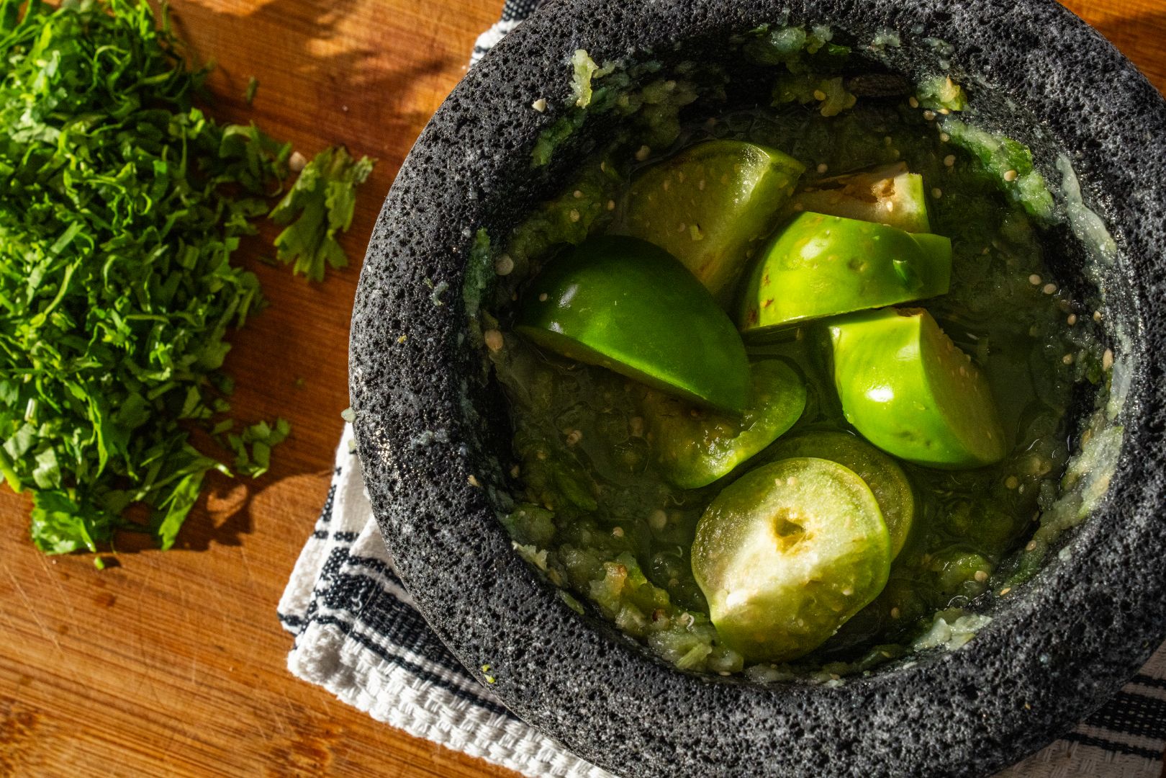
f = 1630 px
Q: Which has more distance from the camera: the cilantro leaf at <319, 211> or the green salsa at <699, 457>?
A: Of the green salsa at <699, 457> and the cilantro leaf at <319, 211>, the more distant from the viewpoint is the cilantro leaf.
Q: Along the viewing direction, how far away is the spot at <857, 349>?
A: The distance between the lens and the spot at <857, 349> is 315 mm.
Q: From this vantage point, how far off is the spot at <661, 37>?
A: The z-distance from the camera to the spot at <661, 37> is 307 mm.
